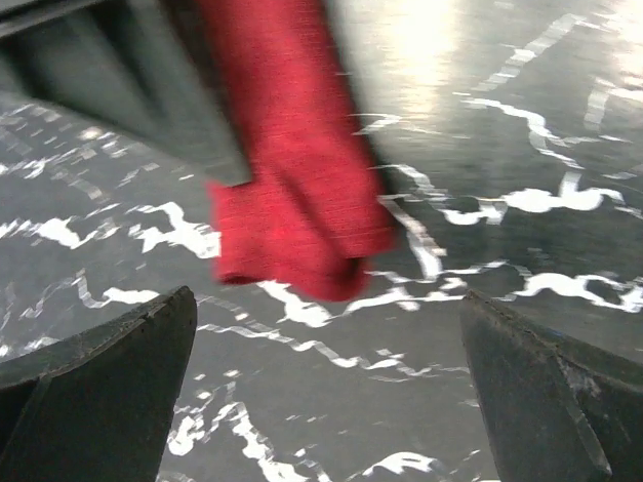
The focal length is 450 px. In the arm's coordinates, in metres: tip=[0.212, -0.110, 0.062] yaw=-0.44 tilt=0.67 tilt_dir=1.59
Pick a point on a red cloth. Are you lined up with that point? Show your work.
Red cloth: at (304, 218)
Where the gripper would land if it went straight down: (346, 273)
Offset right in the picture: about -0.017 m
Offset up in the picture: about 0.020 m
Picture right, in the arm's axes = (cos(yaw), sin(yaw)) = (cos(-0.44), sin(-0.44)) = (0.905, -0.426)
Picture up, in the arm's axes = (-sin(yaw), cos(yaw)) = (0.426, 0.905)
Move = offset right * picture right + offset up * picture up = -0.017 * (0.905, -0.426) + 0.020 * (0.426, 0.905) = (-0.007, 0.025) m
Target = tip + move = (0.212, -0.110) + (-0.007, 0.025) = (0.205, -0.085) m
Distance to move = sqrt((-0.007)^2 + 0.025^2) = 0.026 m
Lined up (within 0.02 m)? 0.026 >= 0.02, so no
